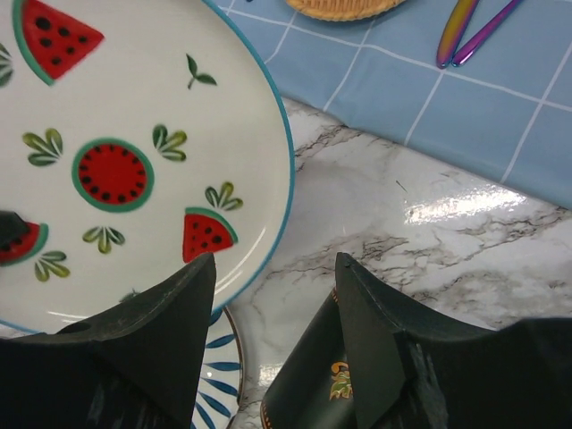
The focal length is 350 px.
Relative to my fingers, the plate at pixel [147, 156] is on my left.
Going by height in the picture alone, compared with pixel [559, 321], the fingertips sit higher.
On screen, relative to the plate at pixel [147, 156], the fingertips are lower.
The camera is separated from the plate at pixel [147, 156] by 18.6 centimetres.
